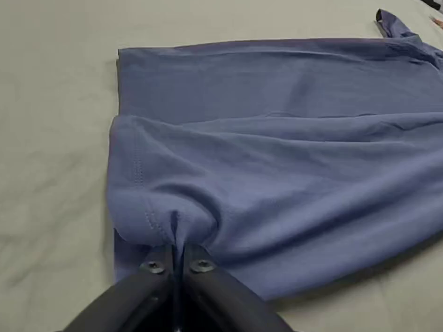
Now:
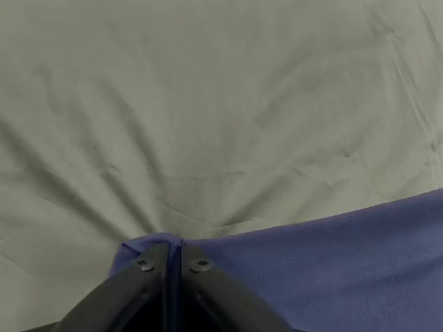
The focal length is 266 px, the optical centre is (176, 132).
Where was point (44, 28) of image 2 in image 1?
[86, 56]
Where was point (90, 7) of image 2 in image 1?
[107, 48]
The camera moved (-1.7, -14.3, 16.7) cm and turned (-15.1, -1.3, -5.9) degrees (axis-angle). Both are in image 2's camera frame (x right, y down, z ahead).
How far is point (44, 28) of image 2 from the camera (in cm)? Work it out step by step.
In image 1: (86, 56)
Lens distortion: too large to triangulate
Estimated depth ≈ 15.4 cm
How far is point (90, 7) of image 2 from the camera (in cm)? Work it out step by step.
In image 1: (107, 48)
Lens distortion: too large to triangulate
Estimated depth ≈ 16.3 cm
